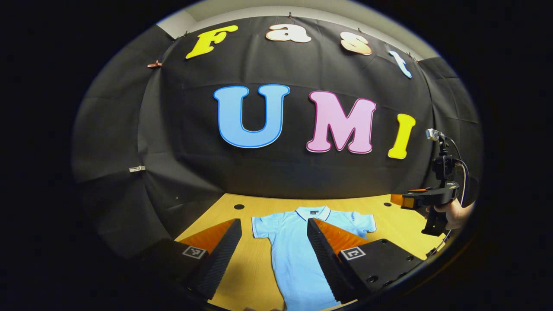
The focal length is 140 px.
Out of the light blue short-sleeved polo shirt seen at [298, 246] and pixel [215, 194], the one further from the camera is pixel [215, 194].
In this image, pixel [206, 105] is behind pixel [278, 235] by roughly 0.114 m.
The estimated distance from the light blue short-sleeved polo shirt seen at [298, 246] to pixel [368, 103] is 0.739 m.
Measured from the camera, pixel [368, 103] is 0.500 m away.
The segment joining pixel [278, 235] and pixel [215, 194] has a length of 0.473 m.
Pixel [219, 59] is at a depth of 0.474 m.
